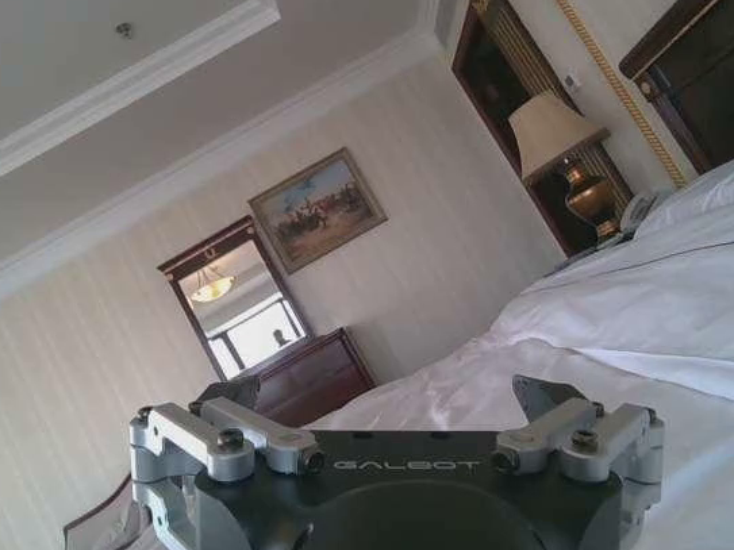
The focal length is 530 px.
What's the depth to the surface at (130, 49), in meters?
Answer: 2.632 m from the camera.
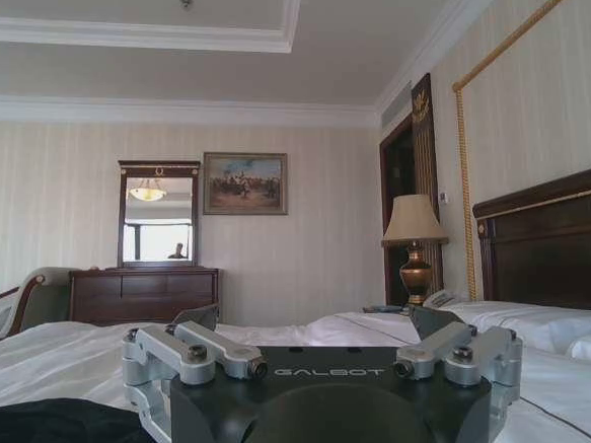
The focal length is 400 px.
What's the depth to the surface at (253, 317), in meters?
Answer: 3.662 m from the camera.
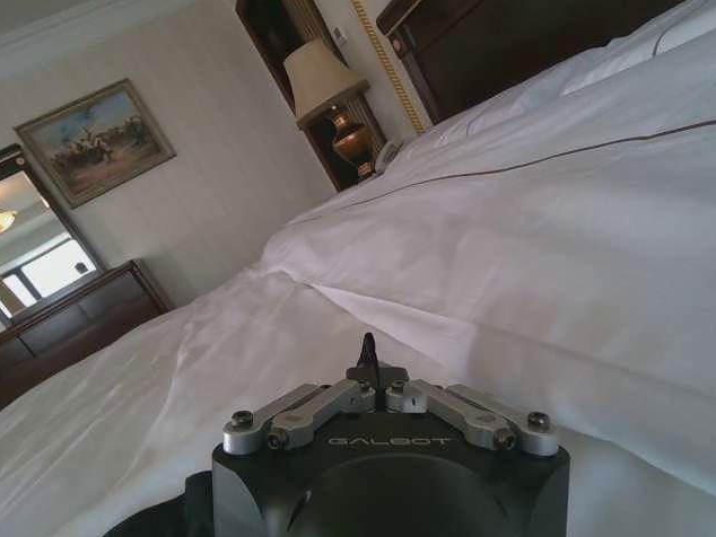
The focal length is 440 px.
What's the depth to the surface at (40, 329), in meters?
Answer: 2.556 m from the camera.
